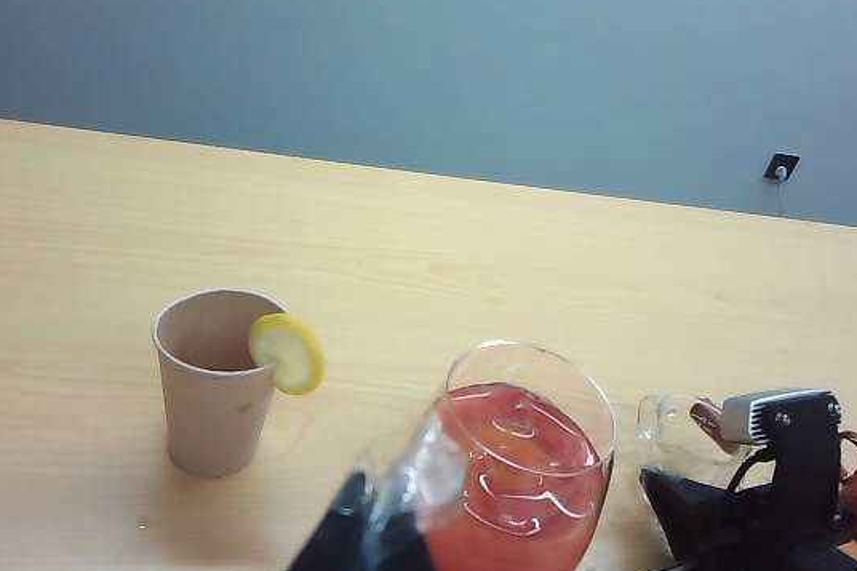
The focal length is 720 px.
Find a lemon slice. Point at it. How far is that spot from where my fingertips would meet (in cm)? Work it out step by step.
Where the fingertips would meet: pixel (372, 502), depth ≈ 9.5 cm
Lemon slice: pixel (282, 341), depth ≈ 39.5 cm
Forward = object depth − fingertip depth = 39.5 − 9.5 = 30.0 cm
Right of the fingertips ≈ -7.9 cm
Down from the fingertips ≈ 3.3 cm
Straight-line distance = √(forward² + right² + down²) = √(30.0² + (-7.9)² + 3.3²) = 31.2 cm
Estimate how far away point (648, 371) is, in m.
0.620
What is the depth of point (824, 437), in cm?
38.6
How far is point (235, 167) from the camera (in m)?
0.757
